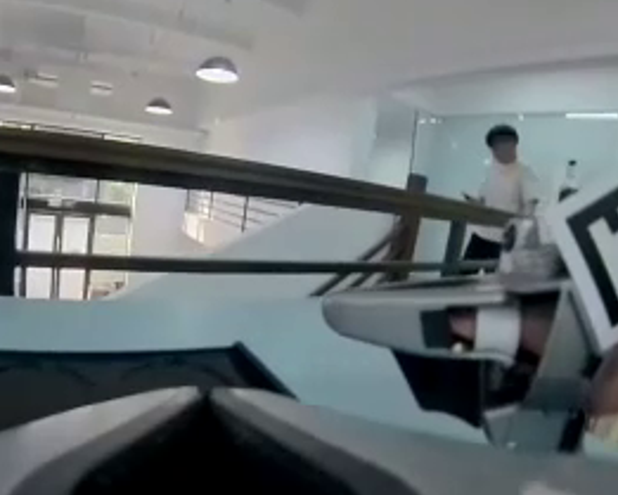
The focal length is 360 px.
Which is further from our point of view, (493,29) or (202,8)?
(202,8)

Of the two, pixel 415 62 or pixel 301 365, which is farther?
pixel 415 62

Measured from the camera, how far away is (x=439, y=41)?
330.6 cm

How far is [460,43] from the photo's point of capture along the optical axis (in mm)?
3158

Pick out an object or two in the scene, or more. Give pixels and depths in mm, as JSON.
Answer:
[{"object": "box", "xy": [24, 394], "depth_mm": 175}]

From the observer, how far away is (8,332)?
1.136 feet

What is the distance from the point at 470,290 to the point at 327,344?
1.366 feet

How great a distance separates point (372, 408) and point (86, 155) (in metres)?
0.59

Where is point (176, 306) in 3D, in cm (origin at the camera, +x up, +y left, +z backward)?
(-11.0, 23.0, -60.0)

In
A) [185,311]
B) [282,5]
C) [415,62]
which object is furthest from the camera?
[282,5]

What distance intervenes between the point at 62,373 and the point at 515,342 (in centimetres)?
27.9

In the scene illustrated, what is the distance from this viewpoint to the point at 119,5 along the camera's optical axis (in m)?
3.63

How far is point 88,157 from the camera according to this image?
0.53 metres

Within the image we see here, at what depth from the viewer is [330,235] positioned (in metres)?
2.67

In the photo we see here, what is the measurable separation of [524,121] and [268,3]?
359.1 centimetres

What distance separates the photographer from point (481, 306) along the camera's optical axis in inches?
6.94

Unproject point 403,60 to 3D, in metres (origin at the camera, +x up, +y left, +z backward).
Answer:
(1.934, -1.087, -3.601)

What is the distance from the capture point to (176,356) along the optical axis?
0.28 m
